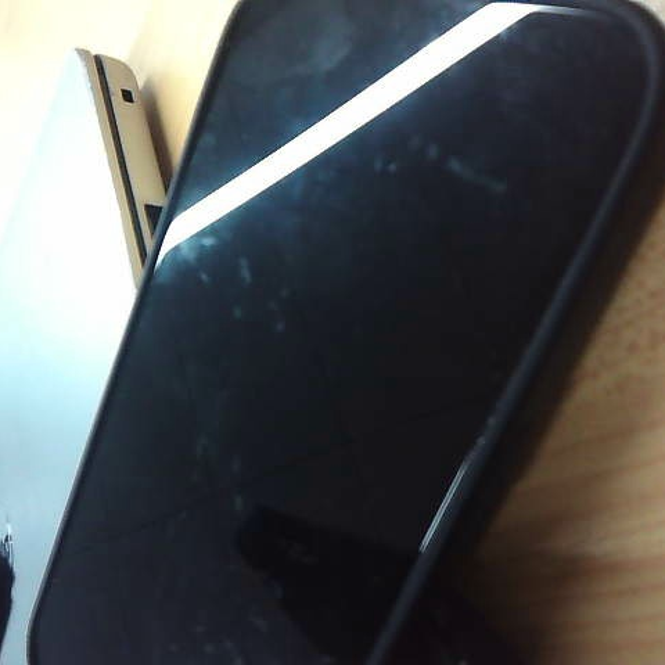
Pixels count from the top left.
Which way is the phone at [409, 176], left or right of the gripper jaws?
right
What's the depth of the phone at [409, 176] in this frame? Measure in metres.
0.085 metres
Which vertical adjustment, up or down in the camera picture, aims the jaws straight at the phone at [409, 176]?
up
